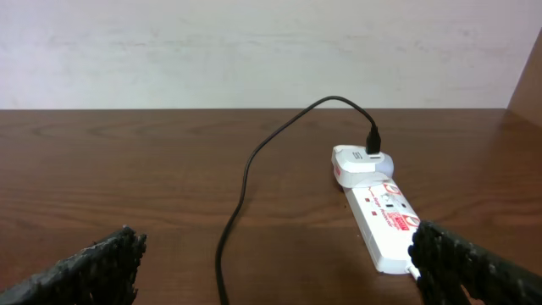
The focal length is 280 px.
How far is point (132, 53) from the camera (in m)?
0.552
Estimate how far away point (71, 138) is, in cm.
50.0
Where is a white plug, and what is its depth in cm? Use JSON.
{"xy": [386, 217], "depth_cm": 29.8}
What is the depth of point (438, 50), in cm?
56.6
